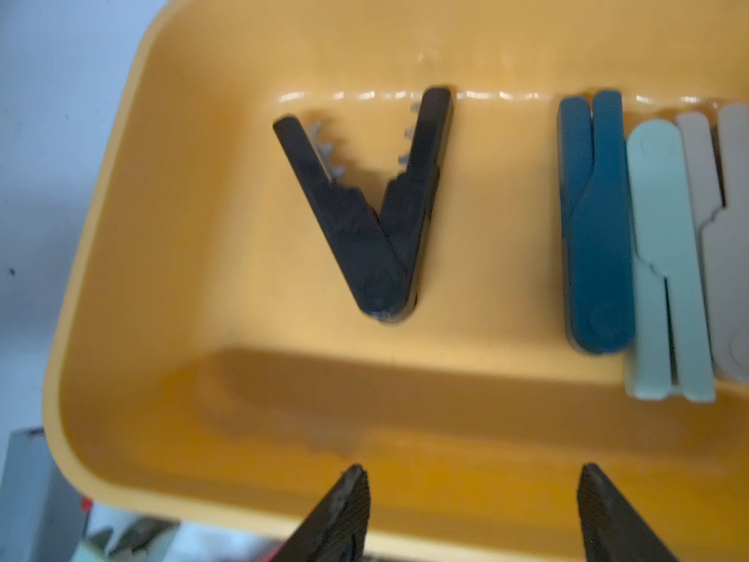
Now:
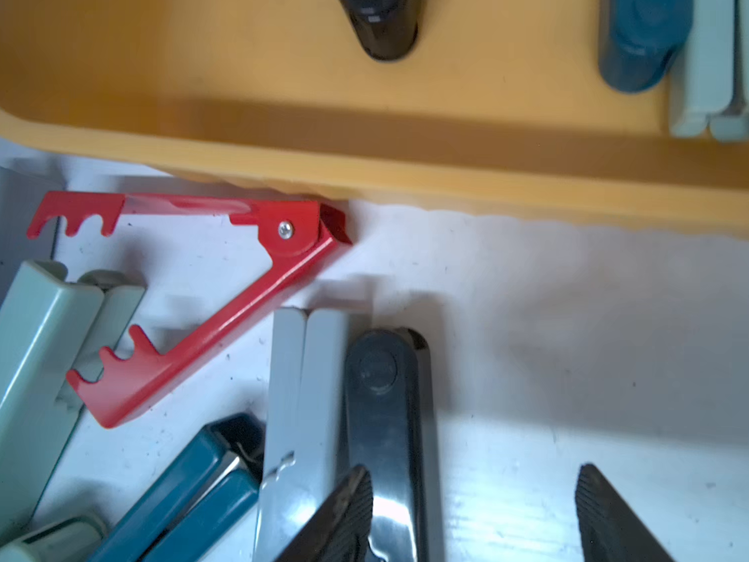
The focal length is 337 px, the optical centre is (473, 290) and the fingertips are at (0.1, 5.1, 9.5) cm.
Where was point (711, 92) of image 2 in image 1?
[655, 381]
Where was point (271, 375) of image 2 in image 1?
out of view
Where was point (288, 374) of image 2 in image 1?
out of view
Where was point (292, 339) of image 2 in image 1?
out of view
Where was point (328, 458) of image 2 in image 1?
out of view
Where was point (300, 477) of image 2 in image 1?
out of view
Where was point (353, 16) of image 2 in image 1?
[365, 312]
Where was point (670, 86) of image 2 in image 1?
[625, 356]
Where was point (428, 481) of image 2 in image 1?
out of view
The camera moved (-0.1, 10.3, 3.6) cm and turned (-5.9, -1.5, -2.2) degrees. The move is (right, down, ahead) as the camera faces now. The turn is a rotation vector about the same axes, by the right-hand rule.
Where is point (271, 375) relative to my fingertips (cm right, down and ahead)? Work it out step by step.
In image 1: out of view, so can't triangulate
Estimated depth ≈ 14.7 cm
Right of the camera ≈ -8.9 cm
Down from the camera ≈ 3.5 cm
From the fingertips = (right, down, depth) - fingertips = (-8.9, 3.5, 14.7) - (0.1, 5.1, 9.5) = (-9.0, -1.6, 5.2) cm
Between the fingers? no
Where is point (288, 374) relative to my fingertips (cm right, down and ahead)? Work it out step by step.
In image 1: out of view, so can't triangulate
Estimated depth ≈ 14.5 cm
Right of the camera ≈ -8.0 cm
Down from the camera ≈ 3.4 cm
From the fingertips = (right, down, depth) - fingertips = (-8.0, 3.4, 14.5) - (0.1, 5.1, 9.5) = (-8.1, -1.7, 5.0) cm
Between the fingers? no
